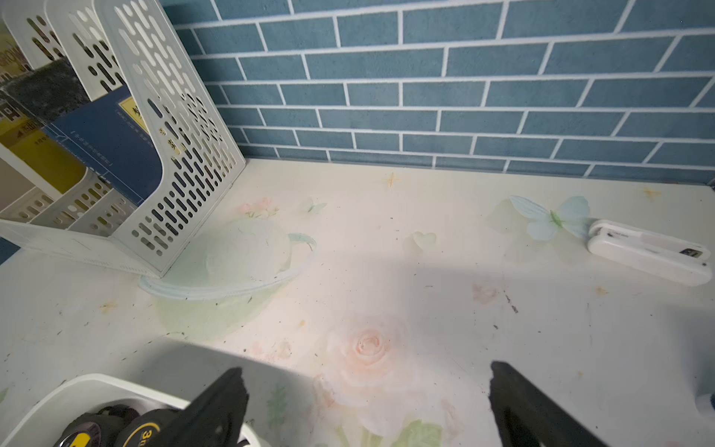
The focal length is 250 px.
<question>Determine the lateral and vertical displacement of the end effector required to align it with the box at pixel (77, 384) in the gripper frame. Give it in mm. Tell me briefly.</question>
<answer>Jog 271 mm left and 139 mm down.</answer>
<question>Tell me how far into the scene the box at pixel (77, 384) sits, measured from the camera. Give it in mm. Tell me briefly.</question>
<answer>The depth is 237 mm.</answer>
